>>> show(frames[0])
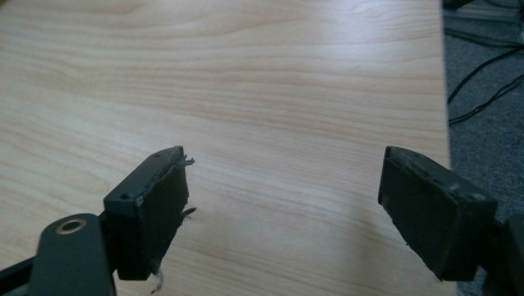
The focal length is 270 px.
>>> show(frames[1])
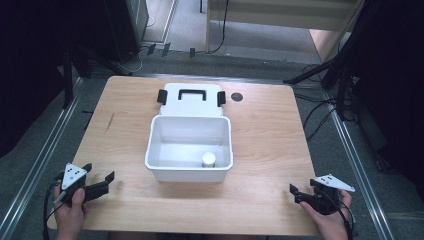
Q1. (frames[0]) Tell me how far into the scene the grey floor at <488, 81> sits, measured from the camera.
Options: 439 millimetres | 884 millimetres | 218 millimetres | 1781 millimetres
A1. 884 millimetres

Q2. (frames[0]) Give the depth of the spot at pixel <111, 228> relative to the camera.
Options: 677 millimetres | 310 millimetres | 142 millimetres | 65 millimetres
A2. 65 millimetres

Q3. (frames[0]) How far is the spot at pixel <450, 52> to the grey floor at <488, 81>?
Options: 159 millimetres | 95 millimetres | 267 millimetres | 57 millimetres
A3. 159 millimetres

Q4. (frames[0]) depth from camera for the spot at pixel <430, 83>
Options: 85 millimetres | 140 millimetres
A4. 140 millimetres

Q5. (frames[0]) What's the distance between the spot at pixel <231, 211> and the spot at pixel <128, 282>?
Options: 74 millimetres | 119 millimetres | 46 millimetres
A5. 46 millimetres

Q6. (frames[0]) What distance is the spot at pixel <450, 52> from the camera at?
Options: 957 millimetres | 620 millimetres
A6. 957 millimetres

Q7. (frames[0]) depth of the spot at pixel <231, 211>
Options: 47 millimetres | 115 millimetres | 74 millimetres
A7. 115 millimetres

